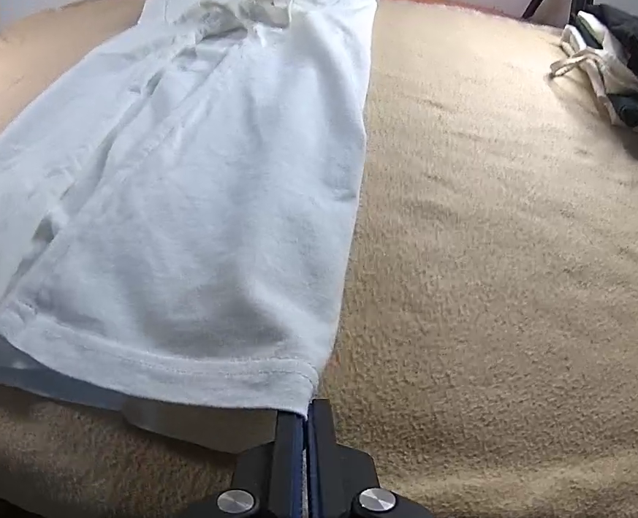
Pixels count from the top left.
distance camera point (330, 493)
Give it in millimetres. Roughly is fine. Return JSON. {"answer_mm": 77}
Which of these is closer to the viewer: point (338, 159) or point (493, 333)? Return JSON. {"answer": "point (493, 333)"}
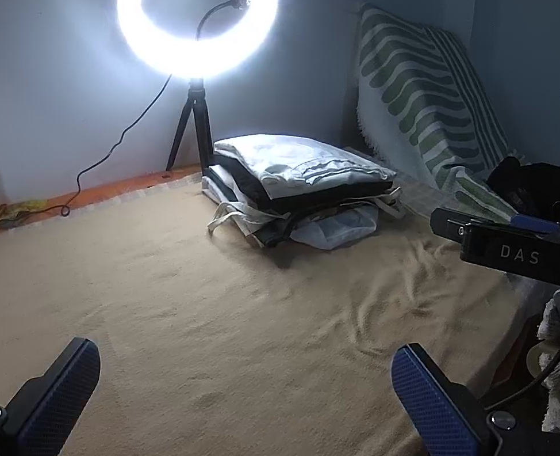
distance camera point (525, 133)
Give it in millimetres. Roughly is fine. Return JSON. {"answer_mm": 1181}
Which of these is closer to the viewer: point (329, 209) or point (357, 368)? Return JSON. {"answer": "point (357, 368)"}
